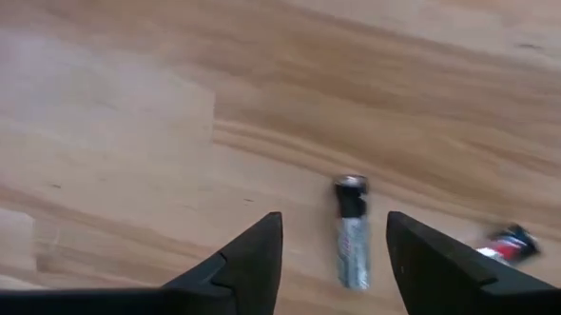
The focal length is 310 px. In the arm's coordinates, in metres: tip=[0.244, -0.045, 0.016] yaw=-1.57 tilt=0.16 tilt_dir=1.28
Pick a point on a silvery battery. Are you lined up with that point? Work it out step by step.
Silvery battery: at (349, 185)
Where the gripper would land: (342, 203)
Offset right in the picture ≈ 0.002 m
Offset up in the picture ≈ 0.007 m
Picture right, in the arm's axes = (cos(yaw), sin(yaw)) = (cos(-1.57), sin(-1.57)) = (0.001, -1.000)
Picture up, in the arm's axes = (-sin(yaw), cos(yaw)) = (1.000, 0.001)
Move = offset right * picture right + offset up * picture up = 0.002 * (0.001, -1.000) + 0.007 * (1.000, 0.001) = (0.007, -0.002) m
Target = tip + move = (0.244, -0.045) + (0.007, -0.002) = (0.251, -0.047) m
Distance to move = sqrt(0.007^2 + (-0.002)^2) = 0.007 m
Lined up (within 0.02 m)? 0.007 < 0.02, so yes
